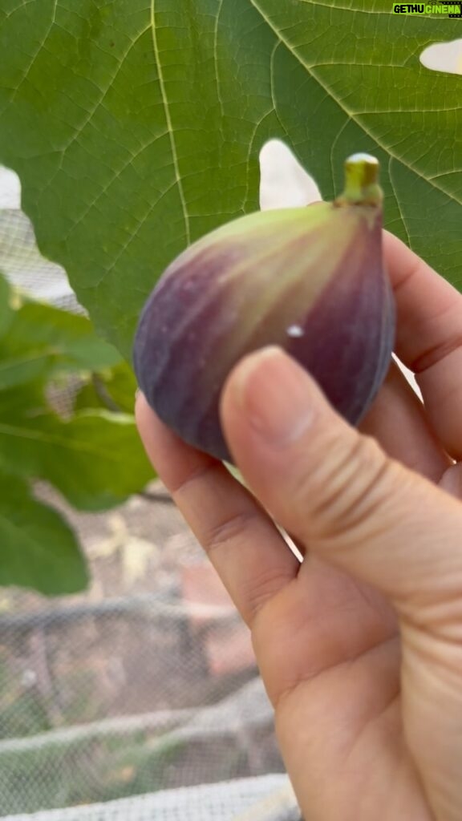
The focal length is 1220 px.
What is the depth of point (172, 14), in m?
0.278
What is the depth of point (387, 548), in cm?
21.8
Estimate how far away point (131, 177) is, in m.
0.282
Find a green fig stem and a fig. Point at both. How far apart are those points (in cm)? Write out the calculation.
Green fig stem: pixel (361, 181), depth: about 23.0 cm
Fig: pixel (272, 304), depth: about 21.9 cm
Gap across the image: about 3.0 cm
Depth gap = 23.0 - 21.9 = 1.1 cm
Distance = sqrt(gap across the image^2 + depth gap^2) = sqrt(3.0^2 + 1.1^2) = 3.2 cm
